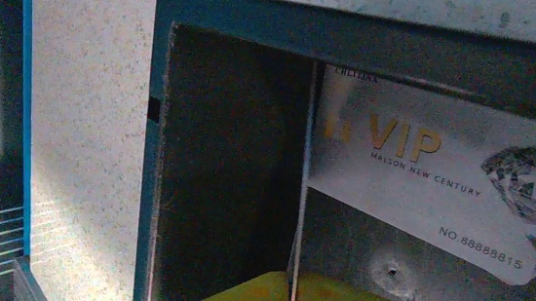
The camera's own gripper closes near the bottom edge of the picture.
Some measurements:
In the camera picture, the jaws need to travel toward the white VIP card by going up.
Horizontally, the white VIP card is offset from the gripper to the right.
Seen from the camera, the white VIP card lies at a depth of 12 cm.
